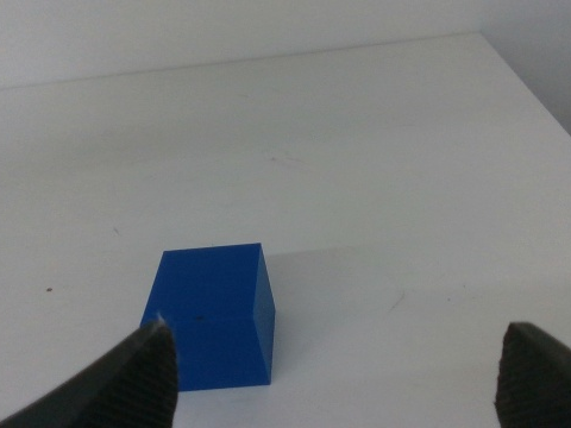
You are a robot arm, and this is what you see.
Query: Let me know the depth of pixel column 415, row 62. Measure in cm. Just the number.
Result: 55.7
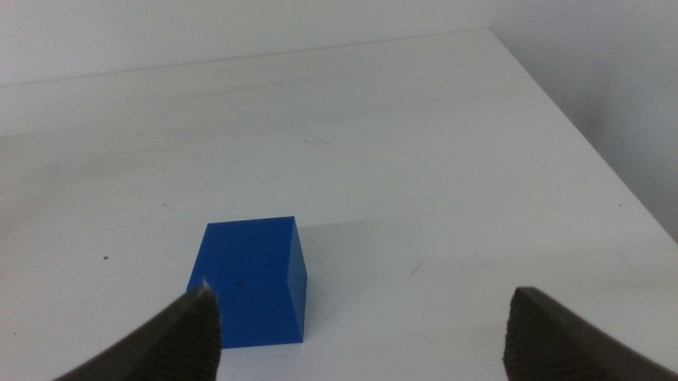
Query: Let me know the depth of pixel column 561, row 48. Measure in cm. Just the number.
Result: 63.0
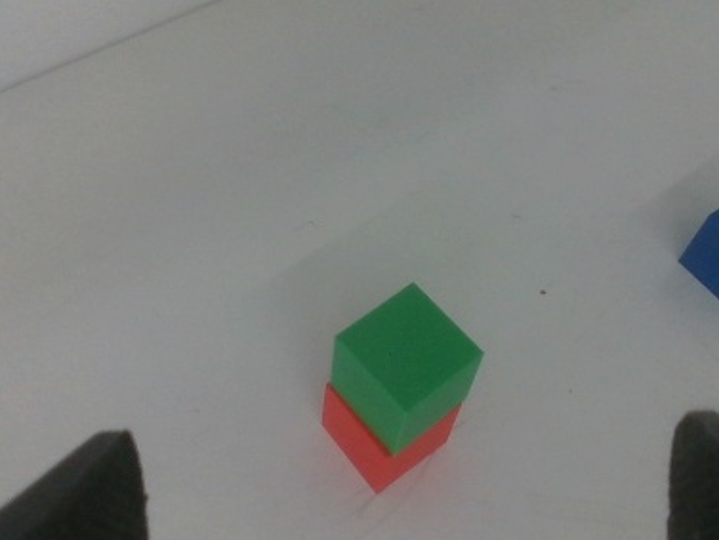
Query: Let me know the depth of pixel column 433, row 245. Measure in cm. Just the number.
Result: 57.9
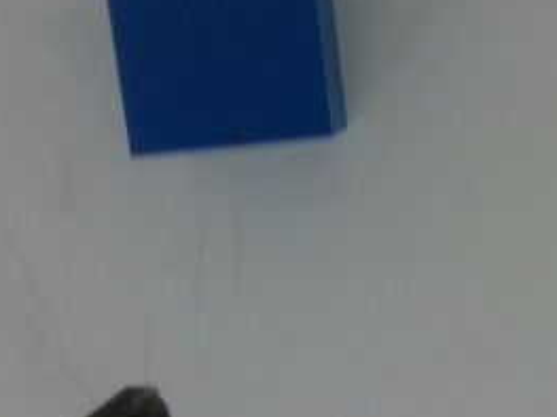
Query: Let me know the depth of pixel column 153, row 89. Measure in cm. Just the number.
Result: 24.3
